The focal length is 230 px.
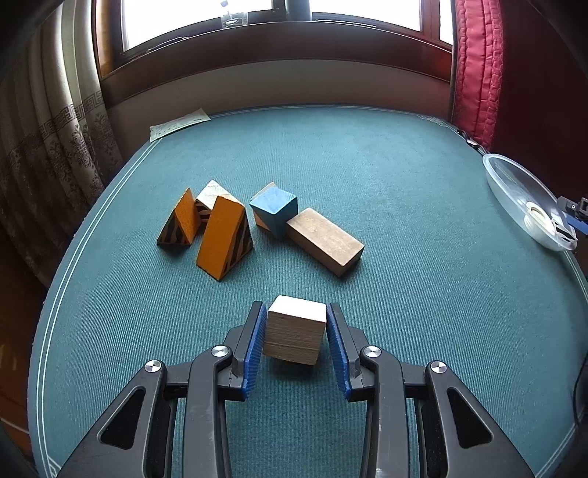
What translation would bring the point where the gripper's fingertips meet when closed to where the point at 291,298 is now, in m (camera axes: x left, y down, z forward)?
(0.001, -0.007, -0.007)

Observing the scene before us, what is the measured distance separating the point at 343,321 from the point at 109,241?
258mm

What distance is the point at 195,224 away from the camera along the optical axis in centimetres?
19.1

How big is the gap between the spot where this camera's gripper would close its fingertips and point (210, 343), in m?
0.061

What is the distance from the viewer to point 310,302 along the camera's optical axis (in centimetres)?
12.2

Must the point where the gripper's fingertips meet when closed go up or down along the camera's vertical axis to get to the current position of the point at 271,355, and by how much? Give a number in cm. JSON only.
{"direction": "down", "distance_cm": 2.4}

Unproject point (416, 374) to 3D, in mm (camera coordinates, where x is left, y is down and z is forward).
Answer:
(-46, 47, 66)

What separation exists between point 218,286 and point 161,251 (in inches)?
2.96

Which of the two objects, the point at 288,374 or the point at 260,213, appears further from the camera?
the point at 260,213

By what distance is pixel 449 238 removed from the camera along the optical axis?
7.26 inches

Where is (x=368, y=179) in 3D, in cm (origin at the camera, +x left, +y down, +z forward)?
(-8.7, -8.1, 24.6)

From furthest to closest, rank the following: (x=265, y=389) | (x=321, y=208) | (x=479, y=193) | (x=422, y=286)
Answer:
(x=479, y=193) > (x=321, y=208) > (x=422, y=286) > (x=265, y=389)

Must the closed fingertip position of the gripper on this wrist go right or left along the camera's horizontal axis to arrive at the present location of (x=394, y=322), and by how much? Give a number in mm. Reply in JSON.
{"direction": "right", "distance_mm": 68}

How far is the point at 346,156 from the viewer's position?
284 mm

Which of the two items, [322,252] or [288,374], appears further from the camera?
[322,252]

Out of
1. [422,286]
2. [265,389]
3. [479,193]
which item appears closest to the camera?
[265,389]

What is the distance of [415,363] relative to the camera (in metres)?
0.117

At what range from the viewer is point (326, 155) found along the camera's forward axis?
28.4cm

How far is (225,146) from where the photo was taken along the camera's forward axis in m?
0.319

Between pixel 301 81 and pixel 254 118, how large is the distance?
7.79 inches

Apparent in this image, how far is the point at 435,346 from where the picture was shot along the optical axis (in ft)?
0.401

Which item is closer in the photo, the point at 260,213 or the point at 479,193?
the point at 260,213

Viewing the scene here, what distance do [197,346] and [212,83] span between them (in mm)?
601

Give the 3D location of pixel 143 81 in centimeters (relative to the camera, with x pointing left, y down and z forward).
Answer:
(41.8, -46.4, 39.0)

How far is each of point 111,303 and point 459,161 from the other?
51.6cm

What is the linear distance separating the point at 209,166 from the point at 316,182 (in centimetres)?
15.1

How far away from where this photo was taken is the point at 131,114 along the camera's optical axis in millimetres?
448
